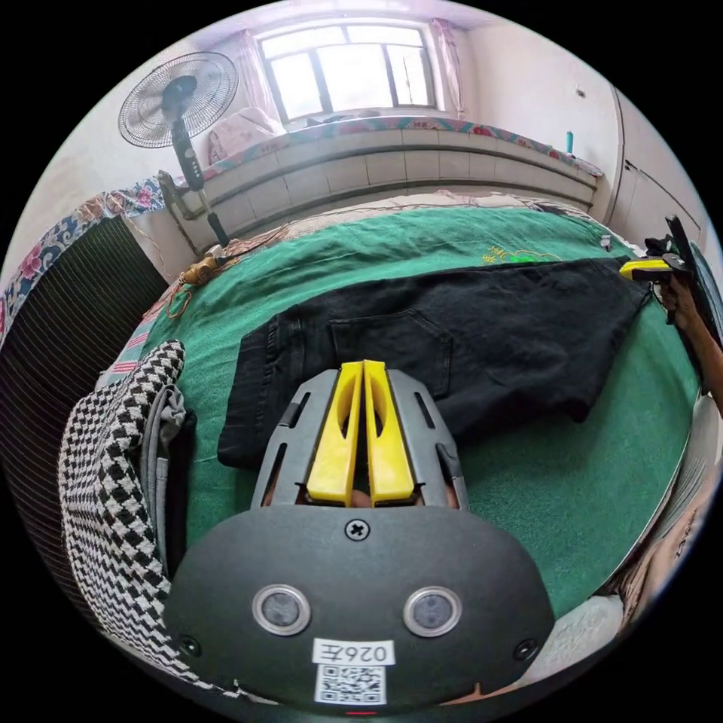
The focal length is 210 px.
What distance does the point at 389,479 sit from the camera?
6.5 centimetres

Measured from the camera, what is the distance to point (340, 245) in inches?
14.91

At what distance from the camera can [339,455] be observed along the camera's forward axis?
0.239ft

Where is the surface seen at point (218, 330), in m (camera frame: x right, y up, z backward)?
(-0.273, 0.067, -0.340)

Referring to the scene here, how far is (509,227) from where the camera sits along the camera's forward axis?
1.215 feet

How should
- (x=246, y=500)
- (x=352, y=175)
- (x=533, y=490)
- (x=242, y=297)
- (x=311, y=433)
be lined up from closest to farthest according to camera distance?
(x=311, y=433), (x=533, y=490), (x=246, y=500), (x=242, y=297), (x=352, y=175)

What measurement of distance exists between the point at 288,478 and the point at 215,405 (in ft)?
0.836

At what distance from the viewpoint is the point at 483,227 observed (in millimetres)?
369

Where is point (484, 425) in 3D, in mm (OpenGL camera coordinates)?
(109, -53, -168)

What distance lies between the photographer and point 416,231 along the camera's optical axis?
0.380 metres

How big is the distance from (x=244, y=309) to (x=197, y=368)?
0.139 meters

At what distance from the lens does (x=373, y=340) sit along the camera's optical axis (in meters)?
0.237

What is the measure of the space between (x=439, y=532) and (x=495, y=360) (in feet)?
0.660

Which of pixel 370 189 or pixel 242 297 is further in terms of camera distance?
pixel 370 189

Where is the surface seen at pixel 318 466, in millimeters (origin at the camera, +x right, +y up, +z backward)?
(-16, -35, -69)

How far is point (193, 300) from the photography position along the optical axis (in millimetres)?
391

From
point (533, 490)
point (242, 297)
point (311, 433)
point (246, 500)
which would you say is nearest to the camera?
point (311, 433)

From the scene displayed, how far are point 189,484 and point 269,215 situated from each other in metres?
1.310

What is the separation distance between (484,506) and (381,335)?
0.660 ft

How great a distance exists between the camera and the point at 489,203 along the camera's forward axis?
0.492m

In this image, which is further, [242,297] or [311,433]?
[242,297]

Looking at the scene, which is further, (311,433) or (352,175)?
(352,175)

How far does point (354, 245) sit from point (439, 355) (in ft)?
0.978
